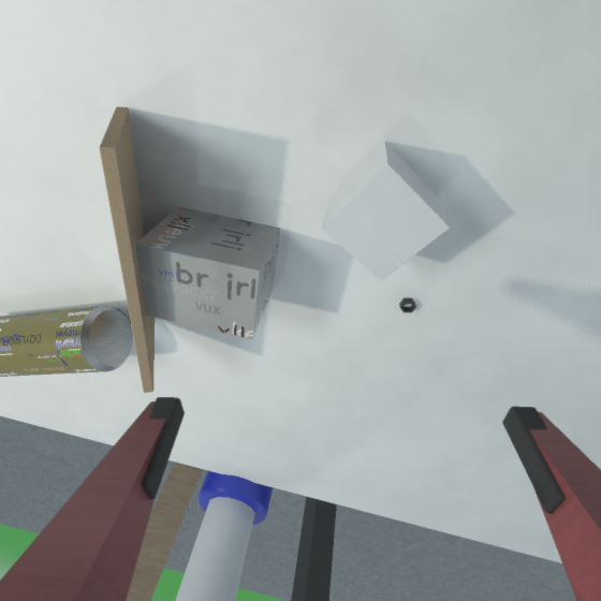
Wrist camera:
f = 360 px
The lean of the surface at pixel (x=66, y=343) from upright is 57°.
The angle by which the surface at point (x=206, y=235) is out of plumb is 0°.
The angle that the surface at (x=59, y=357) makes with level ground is 10°.
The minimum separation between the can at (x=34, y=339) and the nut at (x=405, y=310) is 22.1 cm.
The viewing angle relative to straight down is 37°.
